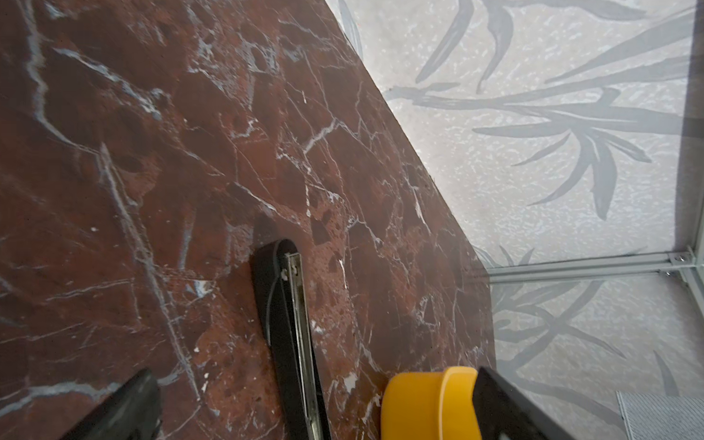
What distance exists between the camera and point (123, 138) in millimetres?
159

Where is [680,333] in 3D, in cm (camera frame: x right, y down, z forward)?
(63.0, 20.3, 70.5)

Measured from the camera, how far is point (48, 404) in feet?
0.39

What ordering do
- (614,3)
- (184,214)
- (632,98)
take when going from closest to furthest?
1. (184,214)
2. (614,3)
3. (632,98)

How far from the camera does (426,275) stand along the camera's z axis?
50.1 centimetres

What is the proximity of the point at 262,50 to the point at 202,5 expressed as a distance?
59 mm

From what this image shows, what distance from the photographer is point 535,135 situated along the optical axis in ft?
1.86

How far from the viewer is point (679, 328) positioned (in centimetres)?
70.9

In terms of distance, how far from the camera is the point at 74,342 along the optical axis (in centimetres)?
13.0

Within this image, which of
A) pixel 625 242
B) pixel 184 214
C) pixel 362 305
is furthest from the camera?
pixel 625 242

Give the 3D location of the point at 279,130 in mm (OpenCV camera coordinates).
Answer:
(-65, -74, 272)

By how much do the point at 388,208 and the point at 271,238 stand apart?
0.22m

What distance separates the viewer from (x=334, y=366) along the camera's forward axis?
0.28 m

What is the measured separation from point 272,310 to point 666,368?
830 mm

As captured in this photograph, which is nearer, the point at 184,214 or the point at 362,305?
the point at 184,214

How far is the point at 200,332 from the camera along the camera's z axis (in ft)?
0.60

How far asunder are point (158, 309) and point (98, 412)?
4.02 inches

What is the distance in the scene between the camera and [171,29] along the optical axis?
19.4 cm

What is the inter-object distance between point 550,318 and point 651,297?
18.7 cm

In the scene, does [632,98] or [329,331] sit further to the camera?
[632,98]

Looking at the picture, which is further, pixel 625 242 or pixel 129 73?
pixel 625 242

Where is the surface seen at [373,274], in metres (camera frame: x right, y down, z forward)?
(0.021, 0.057, 0.367)

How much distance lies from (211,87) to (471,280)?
2.110 feet
